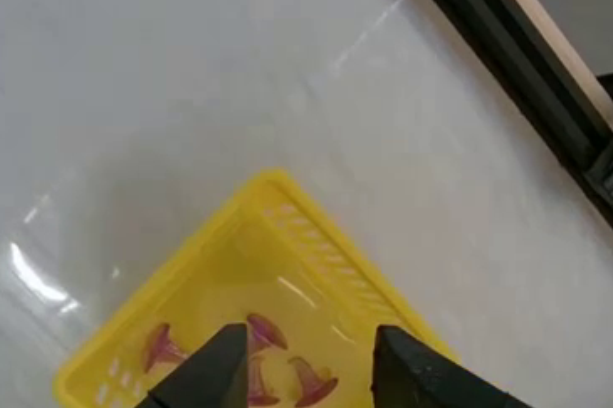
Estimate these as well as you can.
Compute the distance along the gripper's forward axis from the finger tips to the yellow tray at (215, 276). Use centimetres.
To be level with the yellow tray at (215, 276), the gripper must still advance 13.6 centimetres.
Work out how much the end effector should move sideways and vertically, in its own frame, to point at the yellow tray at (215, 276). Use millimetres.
The sideways and vertical offset from the gripper's axis to the yellow tray at (215, 276) is 35 millimetres to the left and 37 millimetres down.
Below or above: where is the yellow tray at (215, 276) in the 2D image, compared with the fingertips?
The yellow tray at (215, 276) appears above the fingertips in the 2D image.
